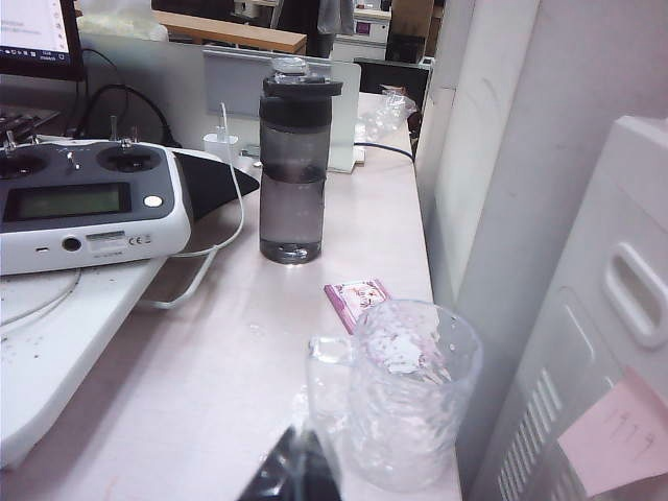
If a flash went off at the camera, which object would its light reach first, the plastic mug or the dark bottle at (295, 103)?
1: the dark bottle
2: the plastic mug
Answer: 2
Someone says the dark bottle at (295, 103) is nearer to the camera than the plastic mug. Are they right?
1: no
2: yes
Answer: 1
